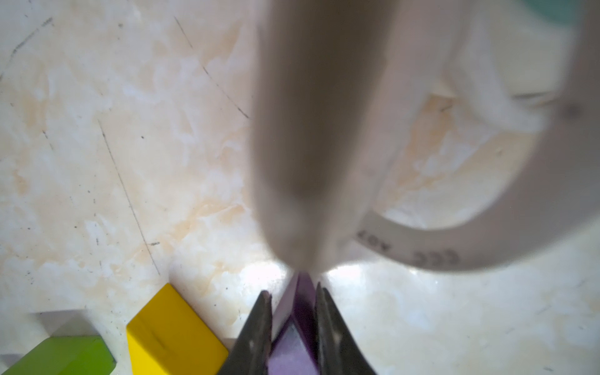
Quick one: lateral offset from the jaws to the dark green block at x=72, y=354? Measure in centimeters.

left 15.6

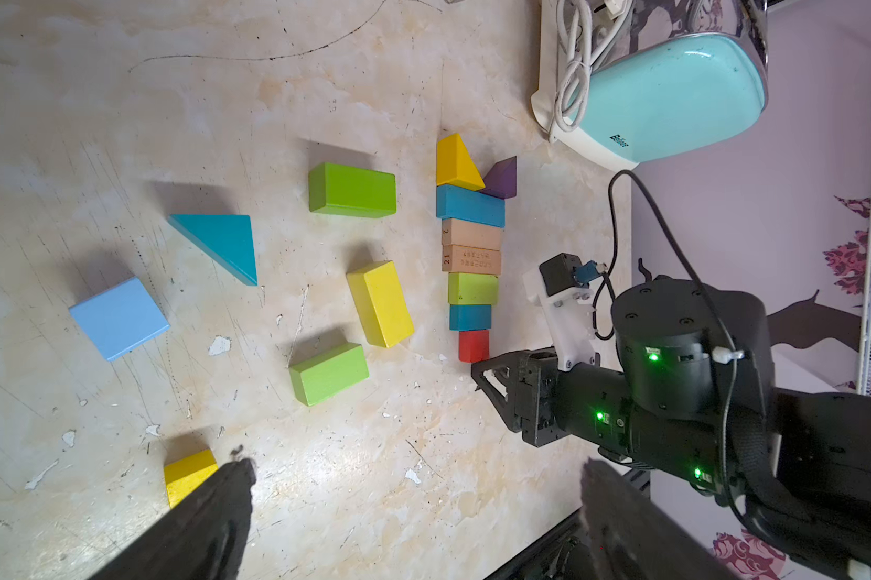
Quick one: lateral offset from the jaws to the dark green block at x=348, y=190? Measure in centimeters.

left 4.4

